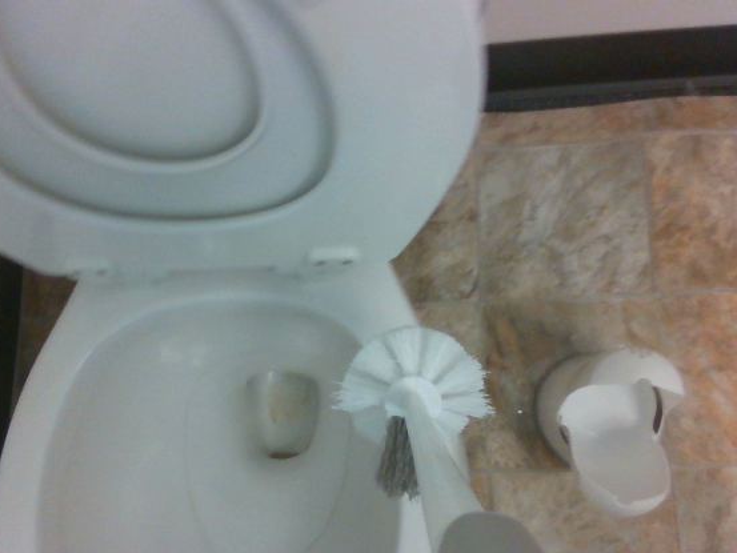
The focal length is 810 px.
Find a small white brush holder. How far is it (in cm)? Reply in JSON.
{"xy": [605, 403], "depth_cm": 84.8}
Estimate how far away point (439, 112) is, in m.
0.42
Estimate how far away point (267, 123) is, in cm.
44.7
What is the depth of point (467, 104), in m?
0.41
